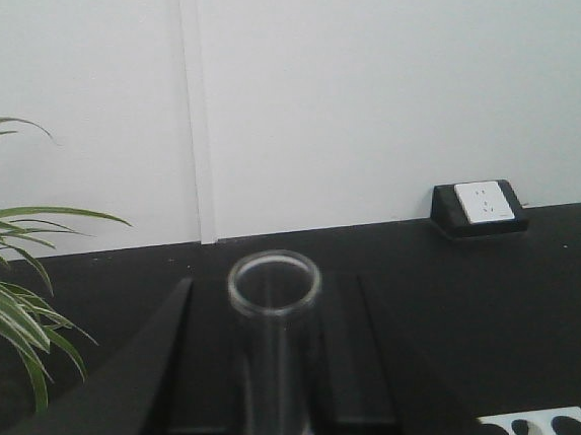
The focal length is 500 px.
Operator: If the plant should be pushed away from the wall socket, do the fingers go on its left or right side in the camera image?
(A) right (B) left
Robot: A
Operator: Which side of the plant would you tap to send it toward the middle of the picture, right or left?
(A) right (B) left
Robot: B
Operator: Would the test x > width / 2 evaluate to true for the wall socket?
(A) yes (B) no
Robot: A
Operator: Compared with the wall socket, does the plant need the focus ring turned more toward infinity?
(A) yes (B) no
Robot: B
